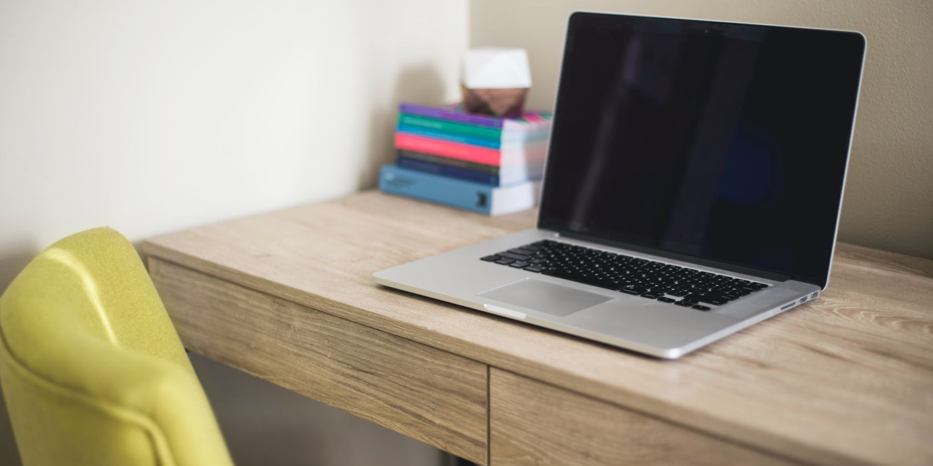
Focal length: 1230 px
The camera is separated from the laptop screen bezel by forty-six inches.
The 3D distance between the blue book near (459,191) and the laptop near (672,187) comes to twelve inches.
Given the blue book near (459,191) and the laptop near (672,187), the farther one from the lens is the blue book.
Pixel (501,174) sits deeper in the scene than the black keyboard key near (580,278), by eleven inches.
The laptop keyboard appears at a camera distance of forty-four inches.
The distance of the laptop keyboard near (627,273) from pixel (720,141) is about six inches.
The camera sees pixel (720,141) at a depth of forty-six inches.
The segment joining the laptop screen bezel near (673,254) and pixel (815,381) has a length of eleven inches.
